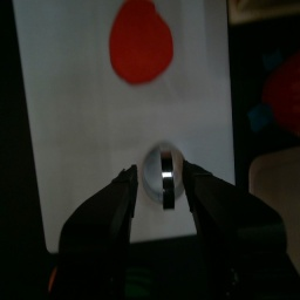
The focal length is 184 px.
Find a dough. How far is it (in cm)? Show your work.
Location: (141, 41)
Opposite edges: (109, 42), (171, 42)
Apparent span = 171 − 109 = 62 px
Real span ≈ 8.1 cm
Distance from the camera = focal length × real span / apparent span = 184 × 8.1 / 62 = 24.0 cm
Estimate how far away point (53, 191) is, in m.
0.254
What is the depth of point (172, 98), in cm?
24.6
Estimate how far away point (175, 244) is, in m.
0.264
